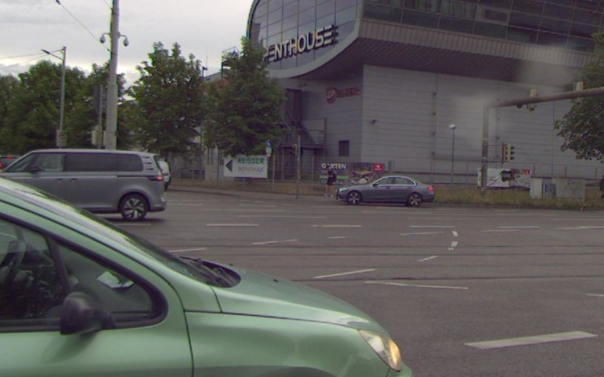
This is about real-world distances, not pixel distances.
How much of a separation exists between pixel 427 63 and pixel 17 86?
35450mm

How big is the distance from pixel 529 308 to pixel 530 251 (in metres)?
7.48

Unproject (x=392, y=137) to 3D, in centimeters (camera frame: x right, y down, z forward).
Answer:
(667, -361, 5314)

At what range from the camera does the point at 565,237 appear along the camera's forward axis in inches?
714

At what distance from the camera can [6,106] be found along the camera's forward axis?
229 feet

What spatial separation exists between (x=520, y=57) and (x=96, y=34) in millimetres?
34030

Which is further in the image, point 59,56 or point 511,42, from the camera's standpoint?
point 59,56

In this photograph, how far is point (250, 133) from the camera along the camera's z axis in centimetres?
4509

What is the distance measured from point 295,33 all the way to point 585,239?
39.6 m

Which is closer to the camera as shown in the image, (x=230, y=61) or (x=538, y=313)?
(x=538, y=313)

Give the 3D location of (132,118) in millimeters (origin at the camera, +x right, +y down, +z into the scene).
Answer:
(-11783, -4752, 51977)

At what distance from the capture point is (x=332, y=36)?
5026 cm

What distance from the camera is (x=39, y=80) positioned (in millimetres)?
62408

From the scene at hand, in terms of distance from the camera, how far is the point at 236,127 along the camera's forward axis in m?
45.0

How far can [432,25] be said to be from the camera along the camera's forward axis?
49.5m

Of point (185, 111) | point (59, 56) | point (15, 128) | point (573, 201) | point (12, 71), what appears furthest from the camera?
point (12, 71)

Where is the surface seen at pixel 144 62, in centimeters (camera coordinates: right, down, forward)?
(-1098, -849, 5194)

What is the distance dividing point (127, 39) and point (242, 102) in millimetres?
14786

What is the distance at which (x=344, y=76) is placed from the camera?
54.1 meters

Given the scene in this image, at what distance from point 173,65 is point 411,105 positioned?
17341 mm

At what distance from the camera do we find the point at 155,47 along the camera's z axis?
52.1 metres

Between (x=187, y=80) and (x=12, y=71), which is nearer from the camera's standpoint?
(x=187, y=80)

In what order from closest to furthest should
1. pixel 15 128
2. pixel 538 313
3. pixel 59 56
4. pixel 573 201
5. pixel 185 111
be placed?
pixel 538 313
pixel 573 201
pixel 185 111
pixel 59 56
pixel 15 128
